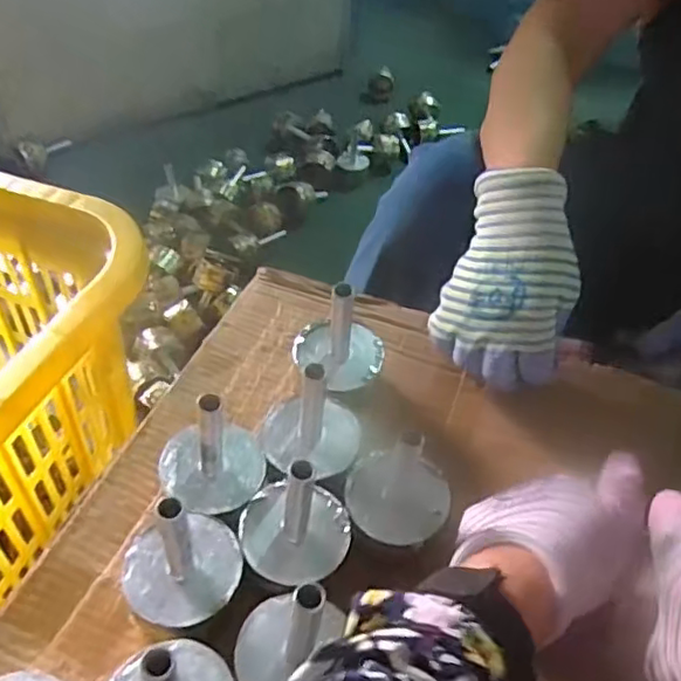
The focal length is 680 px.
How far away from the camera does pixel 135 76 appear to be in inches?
54.55

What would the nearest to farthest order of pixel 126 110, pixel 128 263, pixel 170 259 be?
pixel 128 263, pixel 170 259, pixel 126 110

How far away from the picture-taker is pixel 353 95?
1727 mm

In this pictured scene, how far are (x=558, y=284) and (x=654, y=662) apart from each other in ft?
0.77

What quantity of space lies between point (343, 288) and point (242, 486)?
133 mm

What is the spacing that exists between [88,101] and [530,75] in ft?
3.51

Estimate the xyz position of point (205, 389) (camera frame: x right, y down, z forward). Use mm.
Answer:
(-96, 35, 482)

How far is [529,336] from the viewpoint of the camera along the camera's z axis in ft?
1.47

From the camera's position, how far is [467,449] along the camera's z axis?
466 mm

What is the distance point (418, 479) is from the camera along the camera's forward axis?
408 millimetres

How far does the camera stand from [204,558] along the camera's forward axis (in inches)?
14.30

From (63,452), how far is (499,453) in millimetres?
354

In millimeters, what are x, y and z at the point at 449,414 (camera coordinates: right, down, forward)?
(79, 53, 485)

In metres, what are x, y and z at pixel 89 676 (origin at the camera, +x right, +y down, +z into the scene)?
(-0.134, 0.179, 0.360)

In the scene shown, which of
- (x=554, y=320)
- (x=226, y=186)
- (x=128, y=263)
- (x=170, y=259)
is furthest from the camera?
(x=226, y=186)

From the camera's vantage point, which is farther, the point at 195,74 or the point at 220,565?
the point at 195,74

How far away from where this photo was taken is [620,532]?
13.46 inches

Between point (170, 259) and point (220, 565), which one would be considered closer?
point (220, 565)

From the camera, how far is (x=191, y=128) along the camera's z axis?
1433 millimetres

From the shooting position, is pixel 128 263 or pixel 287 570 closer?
pixel 287 570

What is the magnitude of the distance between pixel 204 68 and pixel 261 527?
1.26 m

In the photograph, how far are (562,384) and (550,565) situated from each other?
199 millimetres

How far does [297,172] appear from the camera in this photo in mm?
1291
